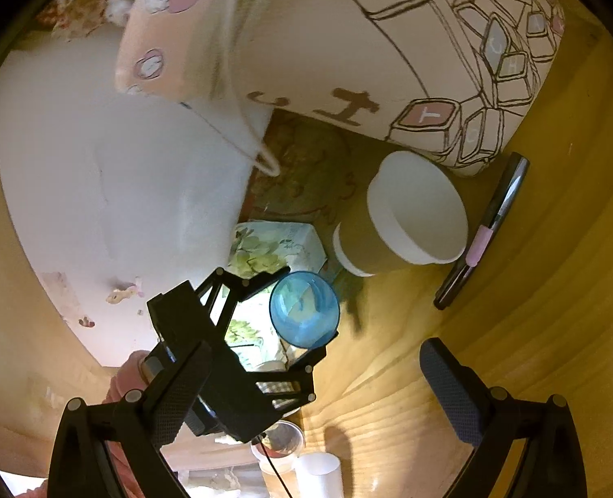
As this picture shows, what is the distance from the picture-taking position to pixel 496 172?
4.83 inches

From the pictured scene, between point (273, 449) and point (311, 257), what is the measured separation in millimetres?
328

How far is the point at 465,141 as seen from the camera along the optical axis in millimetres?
106

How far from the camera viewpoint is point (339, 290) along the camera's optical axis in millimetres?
279

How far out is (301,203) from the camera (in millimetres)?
298

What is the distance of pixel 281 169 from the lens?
258 mm

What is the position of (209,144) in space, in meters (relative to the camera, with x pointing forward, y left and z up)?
(0.212, 0.092, 0.101)

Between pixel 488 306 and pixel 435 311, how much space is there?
45mm

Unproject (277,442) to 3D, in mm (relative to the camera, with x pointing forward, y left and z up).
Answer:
(327, 52, -322)

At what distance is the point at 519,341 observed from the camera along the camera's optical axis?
0.101 m

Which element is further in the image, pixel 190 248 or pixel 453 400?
pixel 190 248

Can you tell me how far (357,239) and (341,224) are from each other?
3.0 cm

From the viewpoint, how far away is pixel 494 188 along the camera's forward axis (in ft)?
0.407

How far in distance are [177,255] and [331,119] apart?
0.274 meters

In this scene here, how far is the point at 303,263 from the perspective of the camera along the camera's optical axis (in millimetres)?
352

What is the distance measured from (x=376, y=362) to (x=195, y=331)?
0.546 feet

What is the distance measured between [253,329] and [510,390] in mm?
472

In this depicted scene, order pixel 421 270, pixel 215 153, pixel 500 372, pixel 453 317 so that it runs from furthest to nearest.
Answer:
pixel 215 153
pixel 421 270
pixel 453 317
pixel 500 372

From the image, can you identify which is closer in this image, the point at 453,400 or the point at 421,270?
the point at 453,400

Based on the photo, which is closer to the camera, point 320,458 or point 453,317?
point 453,317

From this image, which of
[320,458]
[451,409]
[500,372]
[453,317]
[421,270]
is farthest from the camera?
[320,458]

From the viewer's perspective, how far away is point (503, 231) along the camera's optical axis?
11.9 cm

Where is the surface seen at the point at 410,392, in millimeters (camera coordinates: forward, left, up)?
(173, -87, -119)
